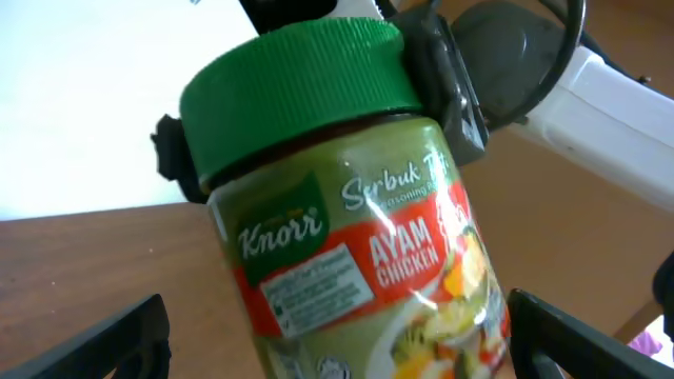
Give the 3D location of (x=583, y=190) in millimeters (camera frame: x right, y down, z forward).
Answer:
(562, -1, 774)

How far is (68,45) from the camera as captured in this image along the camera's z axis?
35.3cm

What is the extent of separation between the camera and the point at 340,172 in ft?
0.231

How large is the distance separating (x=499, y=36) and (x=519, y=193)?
0.732 m

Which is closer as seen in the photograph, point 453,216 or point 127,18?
point 453,216

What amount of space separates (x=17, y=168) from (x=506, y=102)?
1.619ft

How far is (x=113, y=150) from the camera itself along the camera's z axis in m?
0.463

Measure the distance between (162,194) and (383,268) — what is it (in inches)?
23.82

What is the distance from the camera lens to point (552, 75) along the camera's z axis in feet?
0.620

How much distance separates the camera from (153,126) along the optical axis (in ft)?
1.622

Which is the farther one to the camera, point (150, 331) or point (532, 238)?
point (532, 238)

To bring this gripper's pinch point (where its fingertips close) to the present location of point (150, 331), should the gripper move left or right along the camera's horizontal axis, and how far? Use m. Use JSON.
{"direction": "left", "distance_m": 0.047}

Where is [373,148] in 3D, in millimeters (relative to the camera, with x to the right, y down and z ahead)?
(8, -9, 73)

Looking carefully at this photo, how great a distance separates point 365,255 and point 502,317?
0.038 metres

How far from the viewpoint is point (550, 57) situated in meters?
0.191

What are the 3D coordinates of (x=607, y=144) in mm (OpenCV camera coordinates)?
(166, -28, 209)

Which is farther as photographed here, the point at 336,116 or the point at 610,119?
the point at 610,119

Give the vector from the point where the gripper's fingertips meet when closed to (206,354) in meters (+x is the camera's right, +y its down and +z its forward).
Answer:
(-0.147, 0.152, 0.288)

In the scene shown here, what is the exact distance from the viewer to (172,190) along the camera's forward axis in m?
0.601

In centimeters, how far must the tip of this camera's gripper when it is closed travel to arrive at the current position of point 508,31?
18.1

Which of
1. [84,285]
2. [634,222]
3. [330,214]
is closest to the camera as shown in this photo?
[330,214]

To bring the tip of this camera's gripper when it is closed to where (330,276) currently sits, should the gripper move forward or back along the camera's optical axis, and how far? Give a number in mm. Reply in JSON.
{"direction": "back", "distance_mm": 25}

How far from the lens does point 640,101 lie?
0.200 m

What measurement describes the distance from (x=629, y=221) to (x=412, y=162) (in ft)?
3.058

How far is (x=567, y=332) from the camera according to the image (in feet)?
0.237

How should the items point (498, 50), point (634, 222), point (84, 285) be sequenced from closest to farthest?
1. point (498, 50)
2. point (84, 285)
3. point (634, 222)

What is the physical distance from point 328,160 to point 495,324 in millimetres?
52
